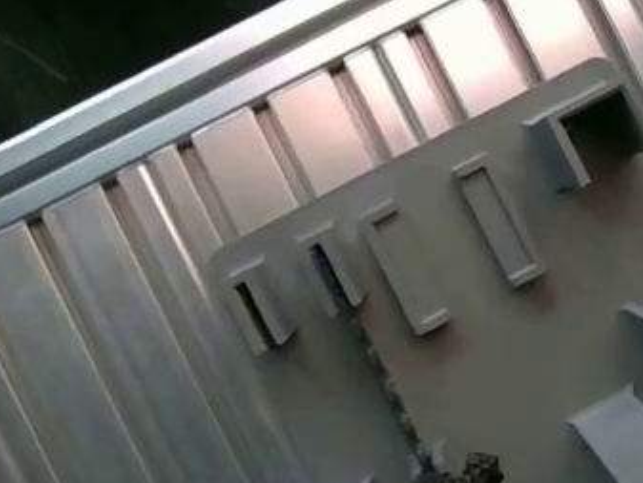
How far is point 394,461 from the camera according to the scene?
349 millimetres

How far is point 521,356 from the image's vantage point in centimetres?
33.9

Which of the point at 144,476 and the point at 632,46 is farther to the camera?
the point at 144,476

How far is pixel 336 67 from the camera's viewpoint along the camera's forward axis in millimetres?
351

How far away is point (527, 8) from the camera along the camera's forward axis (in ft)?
1.105

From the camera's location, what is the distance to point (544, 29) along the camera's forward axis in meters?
0.336

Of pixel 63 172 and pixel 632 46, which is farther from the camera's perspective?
pixel 63 172

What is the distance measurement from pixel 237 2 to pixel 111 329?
0.894 meters

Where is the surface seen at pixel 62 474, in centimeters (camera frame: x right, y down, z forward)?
(-11.9, 10.8, 37.3)

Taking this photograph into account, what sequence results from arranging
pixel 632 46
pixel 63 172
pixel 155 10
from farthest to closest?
pixel 155 10, pixel 63 172, pixel 632 46

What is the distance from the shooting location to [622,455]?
0.918ft

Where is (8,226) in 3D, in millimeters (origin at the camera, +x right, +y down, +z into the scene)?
(-146, -8, 371)

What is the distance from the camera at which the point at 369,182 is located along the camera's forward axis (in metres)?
0.342

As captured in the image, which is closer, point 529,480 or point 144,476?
point 529,480

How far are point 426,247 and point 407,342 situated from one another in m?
0.044

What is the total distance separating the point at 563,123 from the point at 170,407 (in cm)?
22.0

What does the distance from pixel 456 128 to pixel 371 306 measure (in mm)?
89

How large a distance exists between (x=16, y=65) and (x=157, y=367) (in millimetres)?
991

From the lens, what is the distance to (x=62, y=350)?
36.9cm

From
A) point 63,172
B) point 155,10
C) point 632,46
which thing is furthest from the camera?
point 155,10

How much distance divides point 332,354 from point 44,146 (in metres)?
0.165

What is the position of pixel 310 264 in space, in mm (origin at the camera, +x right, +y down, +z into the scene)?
(-4, 9, 324)

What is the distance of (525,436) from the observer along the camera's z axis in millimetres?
342
